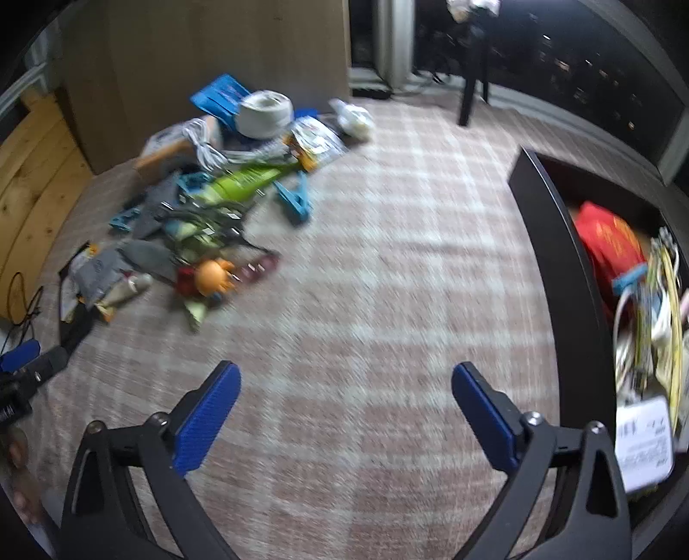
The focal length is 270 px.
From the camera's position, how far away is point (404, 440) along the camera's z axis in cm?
11.8

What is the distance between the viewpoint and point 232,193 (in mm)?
202

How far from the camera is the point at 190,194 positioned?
0.633 ft

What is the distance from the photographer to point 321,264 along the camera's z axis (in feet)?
0.556

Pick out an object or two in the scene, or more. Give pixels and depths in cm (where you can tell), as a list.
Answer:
- red bag (612, 241)
- black container (556, 259): 14.1 cm
- chair leg (467, 99): 24.2 cm

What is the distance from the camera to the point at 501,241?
0.566 ft

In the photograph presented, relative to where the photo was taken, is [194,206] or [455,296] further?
[194,206]

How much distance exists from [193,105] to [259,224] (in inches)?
11.36

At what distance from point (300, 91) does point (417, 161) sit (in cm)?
19.1

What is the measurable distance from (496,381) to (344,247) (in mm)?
128

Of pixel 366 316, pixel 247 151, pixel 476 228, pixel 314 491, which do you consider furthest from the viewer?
pixel 247 151

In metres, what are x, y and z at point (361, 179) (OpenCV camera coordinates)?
(0.014, -0.088, 0.208)

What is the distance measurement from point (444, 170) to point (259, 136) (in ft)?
0.611

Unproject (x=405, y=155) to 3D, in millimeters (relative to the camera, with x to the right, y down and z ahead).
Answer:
(56, -123, 223)

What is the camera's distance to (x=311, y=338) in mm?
147

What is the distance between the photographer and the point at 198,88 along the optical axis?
0.256 m

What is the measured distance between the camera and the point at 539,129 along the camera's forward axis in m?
0.273

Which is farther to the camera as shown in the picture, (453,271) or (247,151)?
(247,151)
